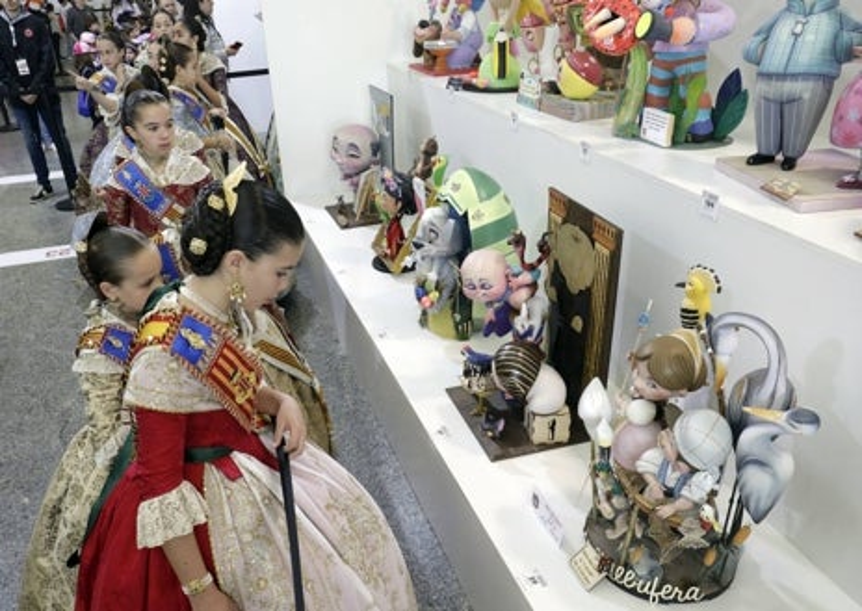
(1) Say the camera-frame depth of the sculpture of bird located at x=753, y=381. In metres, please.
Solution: 1.65
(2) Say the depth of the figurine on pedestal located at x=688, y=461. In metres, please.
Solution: 1.67
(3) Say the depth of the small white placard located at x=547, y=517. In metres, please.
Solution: 1.97
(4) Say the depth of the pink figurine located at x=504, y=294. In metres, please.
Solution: 2.30
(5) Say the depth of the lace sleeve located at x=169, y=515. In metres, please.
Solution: 1.66
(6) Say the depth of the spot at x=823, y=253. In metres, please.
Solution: 1.70
